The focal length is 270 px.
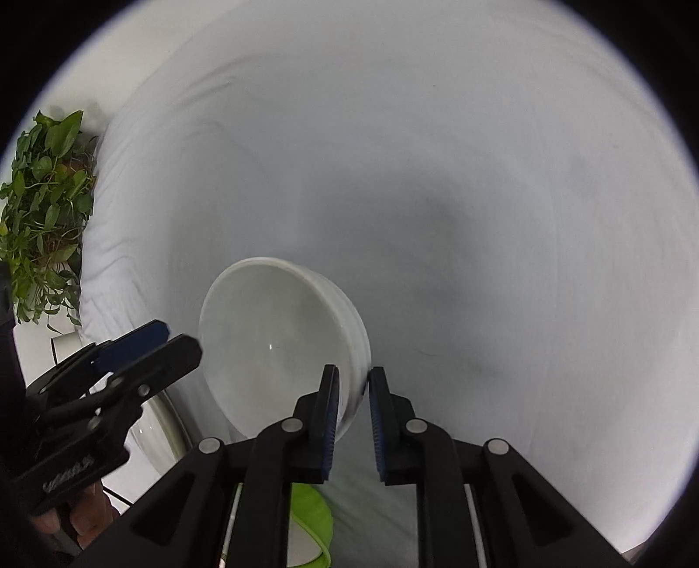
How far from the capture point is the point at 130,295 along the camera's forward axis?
26.0cm

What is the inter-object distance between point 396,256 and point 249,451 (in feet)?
0.43

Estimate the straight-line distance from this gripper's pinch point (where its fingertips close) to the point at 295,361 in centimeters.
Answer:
5.2

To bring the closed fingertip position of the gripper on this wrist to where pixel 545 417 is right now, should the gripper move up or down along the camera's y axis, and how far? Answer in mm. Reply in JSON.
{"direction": "down", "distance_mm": 45}

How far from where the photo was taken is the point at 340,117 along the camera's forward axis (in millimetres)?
165

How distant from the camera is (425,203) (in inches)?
6.07

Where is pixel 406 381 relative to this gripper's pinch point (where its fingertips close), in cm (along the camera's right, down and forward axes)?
(3.3, 1.6, 3.7)

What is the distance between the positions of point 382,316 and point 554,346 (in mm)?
117

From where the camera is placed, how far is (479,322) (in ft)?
0.49

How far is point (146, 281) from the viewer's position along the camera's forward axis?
0.24 metres

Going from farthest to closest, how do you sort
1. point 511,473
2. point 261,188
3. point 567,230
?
point 261,188, point 567,230, point 511,473

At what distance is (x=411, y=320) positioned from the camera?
0.16 meters

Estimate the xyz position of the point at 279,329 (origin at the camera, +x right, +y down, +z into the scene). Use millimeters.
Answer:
(-46, 18, 161)

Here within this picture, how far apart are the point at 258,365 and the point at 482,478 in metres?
0.14

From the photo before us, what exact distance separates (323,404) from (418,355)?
88 millimetres

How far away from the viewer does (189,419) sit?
23.0 cm

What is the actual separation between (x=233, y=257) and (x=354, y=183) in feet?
0.36

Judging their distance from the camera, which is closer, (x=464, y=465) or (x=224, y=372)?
(x=464, y=465)

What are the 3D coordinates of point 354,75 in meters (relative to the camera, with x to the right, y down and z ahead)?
(0.001, -0.179, 0.158)

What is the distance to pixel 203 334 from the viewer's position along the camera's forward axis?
144mm

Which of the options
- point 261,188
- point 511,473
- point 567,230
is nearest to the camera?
point 511,473

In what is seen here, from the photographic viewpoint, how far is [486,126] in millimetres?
136

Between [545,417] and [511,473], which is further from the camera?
[545,417]

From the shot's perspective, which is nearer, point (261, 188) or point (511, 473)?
point (511, 473)

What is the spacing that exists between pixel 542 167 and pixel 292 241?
7.15 inches

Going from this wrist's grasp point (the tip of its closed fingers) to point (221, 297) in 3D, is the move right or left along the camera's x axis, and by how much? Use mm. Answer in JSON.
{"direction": "left", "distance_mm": 78}

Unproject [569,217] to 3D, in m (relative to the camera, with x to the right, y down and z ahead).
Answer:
(0.139, -0.053, 0.126)
